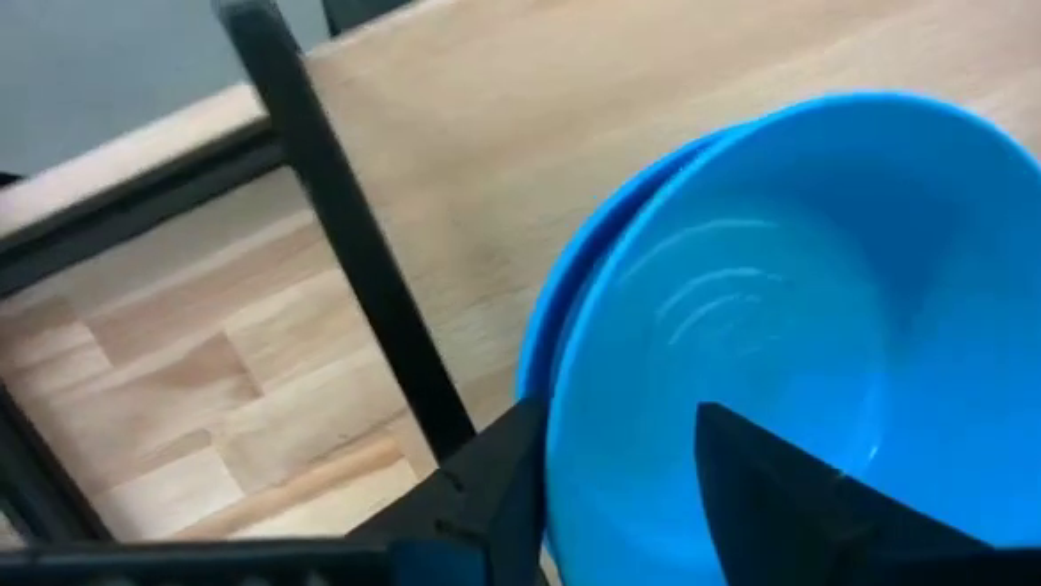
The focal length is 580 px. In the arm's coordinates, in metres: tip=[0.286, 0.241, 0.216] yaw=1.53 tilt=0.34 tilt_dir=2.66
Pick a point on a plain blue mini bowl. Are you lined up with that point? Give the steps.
Plain blue mini bowl: pixel (842, 286)
Spot straight below the gripper: (605, 406)
Error right in the image ≈ 0.061 m
Error up in the image ≈ 0.028 m
Image right, in the arm's axes = (cos(yaw), sin(yaw)) = (cos(1.53), sin(1.53)) = (0.041, 0.999)
Image up, in the arm's axes = (-sin(yaw), cos(yaw)) = (-0.999, 0.041)
Move = error right × image right + error up × image up = 0.061 × (0.041, 0.999) + 0.028 × (-0.999, 0.041) = (-0.025, 0.062) m
Target = tip + move = (0.286, 0.241) + (-0.025, 0.062) = (0.261, 0.303) m
Distance to move = √((-0.025)² + 0.062²) = 0.067 m
Lined up (within 0.02 m)? 0.067 ≥ 0.02, so no
